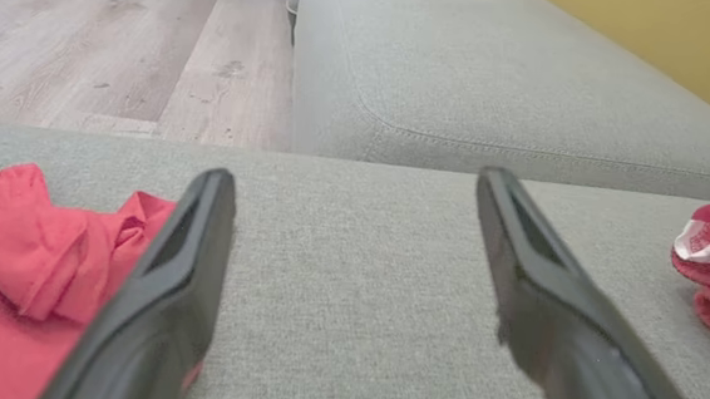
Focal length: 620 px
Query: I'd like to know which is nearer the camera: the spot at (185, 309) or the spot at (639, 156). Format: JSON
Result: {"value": "spot at (185, 309)"}
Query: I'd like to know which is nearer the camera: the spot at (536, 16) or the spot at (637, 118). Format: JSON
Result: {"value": "spot at (637, 118)"}
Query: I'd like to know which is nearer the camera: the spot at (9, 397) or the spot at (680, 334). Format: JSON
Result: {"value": "spot at (9, 397)"}
